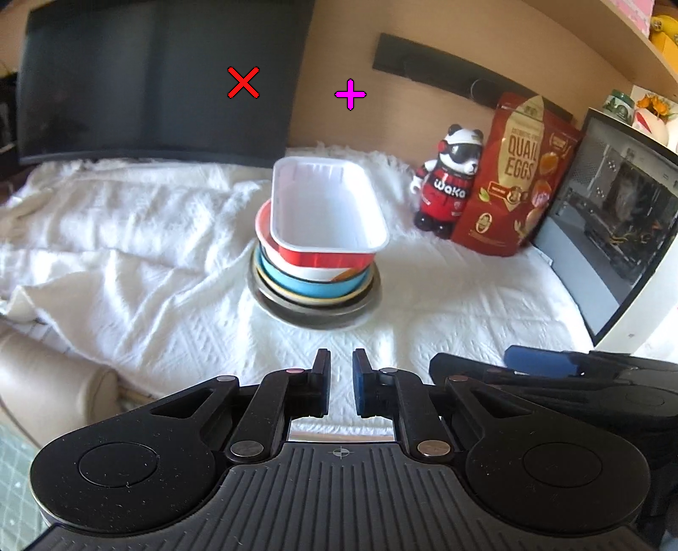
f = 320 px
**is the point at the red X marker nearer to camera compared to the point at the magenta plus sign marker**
yep

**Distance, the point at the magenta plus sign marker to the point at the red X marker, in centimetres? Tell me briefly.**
The distance is about 23.1 cm.

